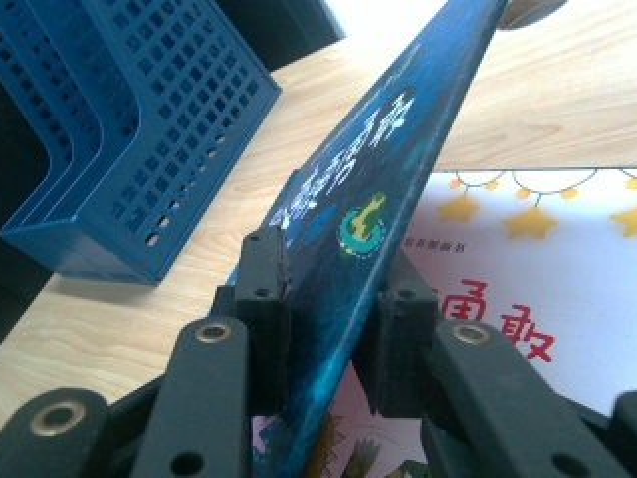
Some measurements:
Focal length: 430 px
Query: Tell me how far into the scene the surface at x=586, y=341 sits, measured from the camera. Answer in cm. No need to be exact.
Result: 16 centimeters.
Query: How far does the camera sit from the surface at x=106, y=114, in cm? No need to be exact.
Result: 41 centimeters.
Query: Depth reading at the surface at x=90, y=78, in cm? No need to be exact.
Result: 40 centimeters.
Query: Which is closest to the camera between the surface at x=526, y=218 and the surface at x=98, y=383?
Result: The surface at x=526, y=218.
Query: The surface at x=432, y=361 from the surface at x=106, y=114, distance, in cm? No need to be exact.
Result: 43 centimeters.
